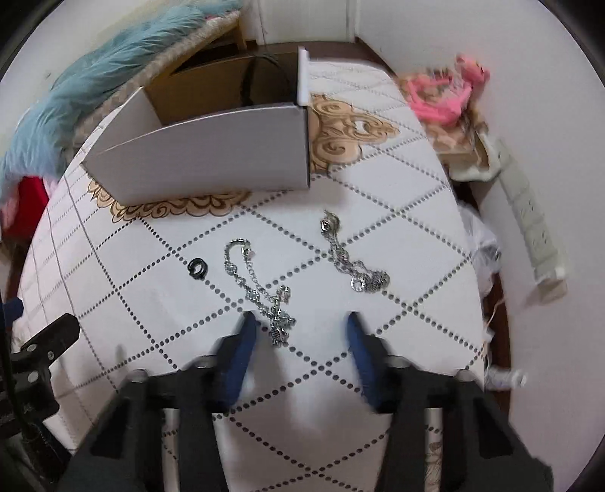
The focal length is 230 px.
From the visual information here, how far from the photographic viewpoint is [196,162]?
0.135m

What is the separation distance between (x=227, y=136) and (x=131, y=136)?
142 mm

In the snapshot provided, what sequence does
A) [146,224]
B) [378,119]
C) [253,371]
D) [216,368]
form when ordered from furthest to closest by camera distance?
[378,119], [146,224], [253,371], [216,368]

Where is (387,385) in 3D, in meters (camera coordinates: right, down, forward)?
(0.030, 0.045, 0.069)

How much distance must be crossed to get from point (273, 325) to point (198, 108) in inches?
9.16

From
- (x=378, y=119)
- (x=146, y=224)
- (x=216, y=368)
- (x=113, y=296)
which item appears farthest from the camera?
(x=378, y=119)

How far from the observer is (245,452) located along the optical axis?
0.322 feet

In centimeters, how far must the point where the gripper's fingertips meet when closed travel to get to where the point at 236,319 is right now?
4.0

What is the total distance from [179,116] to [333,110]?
17.3 cm

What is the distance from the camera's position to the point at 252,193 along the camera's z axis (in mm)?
168

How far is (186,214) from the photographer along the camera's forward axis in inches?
6.48

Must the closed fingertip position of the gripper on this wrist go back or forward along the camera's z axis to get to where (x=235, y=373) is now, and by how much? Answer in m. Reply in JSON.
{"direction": "back", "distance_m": 0.048}

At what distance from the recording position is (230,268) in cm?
14.4

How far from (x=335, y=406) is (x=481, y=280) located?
1.765 ft

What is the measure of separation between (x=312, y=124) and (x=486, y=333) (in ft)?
1.899

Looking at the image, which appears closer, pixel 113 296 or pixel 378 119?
pixel 113 296

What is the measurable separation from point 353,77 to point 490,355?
0.710 metres

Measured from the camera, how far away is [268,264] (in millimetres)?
145

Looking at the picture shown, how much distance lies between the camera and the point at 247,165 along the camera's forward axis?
142 mm

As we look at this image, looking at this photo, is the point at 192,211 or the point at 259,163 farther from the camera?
the point at 192,211

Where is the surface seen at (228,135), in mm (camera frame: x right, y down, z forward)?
(-42, -71, 117)

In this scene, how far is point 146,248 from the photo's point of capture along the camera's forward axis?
0.155m

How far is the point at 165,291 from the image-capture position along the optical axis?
140mm

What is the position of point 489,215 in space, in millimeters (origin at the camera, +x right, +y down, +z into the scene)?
(565, -125, 522)

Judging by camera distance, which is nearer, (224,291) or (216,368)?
(216,368)

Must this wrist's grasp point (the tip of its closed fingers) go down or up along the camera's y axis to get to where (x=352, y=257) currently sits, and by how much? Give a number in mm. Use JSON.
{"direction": "up", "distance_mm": 37}

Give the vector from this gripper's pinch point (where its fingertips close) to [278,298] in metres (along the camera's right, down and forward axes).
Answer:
(-0.014, -0.013, 0.006)
